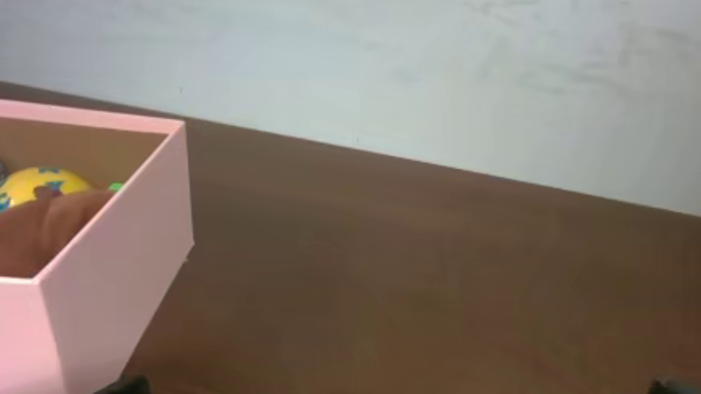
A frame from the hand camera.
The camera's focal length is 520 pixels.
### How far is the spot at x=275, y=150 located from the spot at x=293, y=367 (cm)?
33

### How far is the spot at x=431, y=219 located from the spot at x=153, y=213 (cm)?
26

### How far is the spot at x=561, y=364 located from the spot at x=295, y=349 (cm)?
18

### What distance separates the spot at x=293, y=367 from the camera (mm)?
325

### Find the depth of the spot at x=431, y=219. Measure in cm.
51

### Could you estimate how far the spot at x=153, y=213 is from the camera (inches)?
13

